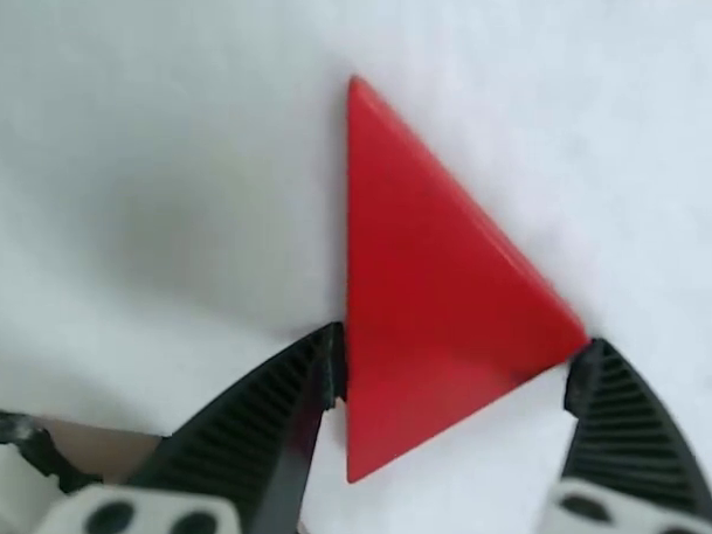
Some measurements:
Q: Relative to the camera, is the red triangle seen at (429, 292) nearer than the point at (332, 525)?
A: yes
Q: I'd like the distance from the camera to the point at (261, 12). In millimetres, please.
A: about 91 millimetres
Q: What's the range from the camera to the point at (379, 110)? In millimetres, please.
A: about 93 millimetres
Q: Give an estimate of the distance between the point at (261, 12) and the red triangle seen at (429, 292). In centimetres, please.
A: about 6.2 centimetres
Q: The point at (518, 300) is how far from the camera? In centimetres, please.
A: about 10.8 centimetres
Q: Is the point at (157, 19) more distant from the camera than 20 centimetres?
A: no
